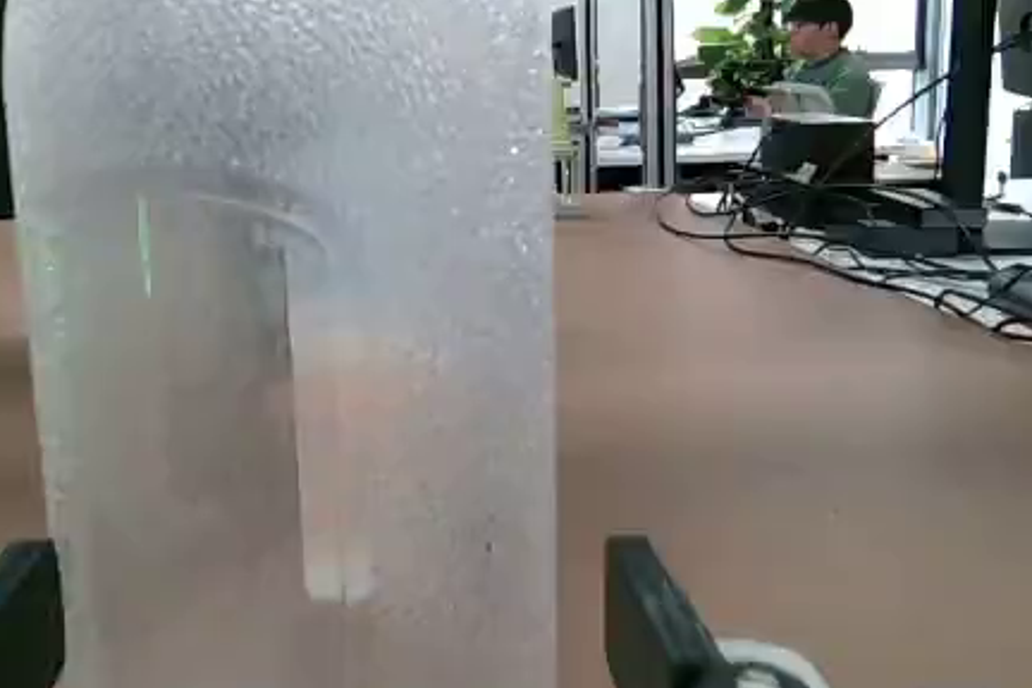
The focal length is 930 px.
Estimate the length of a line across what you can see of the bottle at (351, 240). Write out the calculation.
Real size ≈ 8.2 cm
Edges: (19, 251), (549, 235)
Size in the image = √((549 − 19)² + (251 − 235)²) = 530 px
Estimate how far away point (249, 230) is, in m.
0.13
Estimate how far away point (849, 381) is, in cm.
54.9
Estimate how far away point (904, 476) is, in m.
0.42
